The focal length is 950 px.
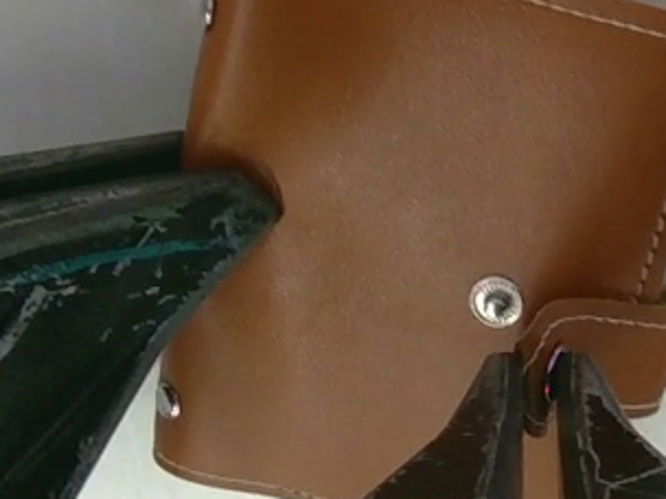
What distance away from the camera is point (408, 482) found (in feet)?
0.30

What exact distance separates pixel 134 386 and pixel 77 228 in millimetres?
31

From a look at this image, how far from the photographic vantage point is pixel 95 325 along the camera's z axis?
0.512ft

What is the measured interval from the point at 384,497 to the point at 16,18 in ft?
0.40

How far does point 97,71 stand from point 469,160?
0.07 metres

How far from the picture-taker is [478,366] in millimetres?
162

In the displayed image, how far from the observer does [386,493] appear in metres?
0.09

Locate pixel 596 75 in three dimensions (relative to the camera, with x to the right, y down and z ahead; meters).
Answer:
(0.040, -0.027, 0.141)

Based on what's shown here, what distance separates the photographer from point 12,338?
0.485 ft

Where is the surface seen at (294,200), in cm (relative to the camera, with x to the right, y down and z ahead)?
(-0.5, -0.8, 16.2)

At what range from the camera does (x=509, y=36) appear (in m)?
0.14

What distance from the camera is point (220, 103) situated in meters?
0.16

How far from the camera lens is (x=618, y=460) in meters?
0.09

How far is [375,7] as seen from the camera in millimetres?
148

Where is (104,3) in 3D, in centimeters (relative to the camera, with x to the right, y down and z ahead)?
(-3.7, -4.1, 17.1)

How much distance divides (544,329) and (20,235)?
0.257ft

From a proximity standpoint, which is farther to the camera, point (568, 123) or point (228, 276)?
point (228, 276)

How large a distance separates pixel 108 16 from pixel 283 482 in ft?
0.29

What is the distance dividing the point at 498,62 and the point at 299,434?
0.250ft
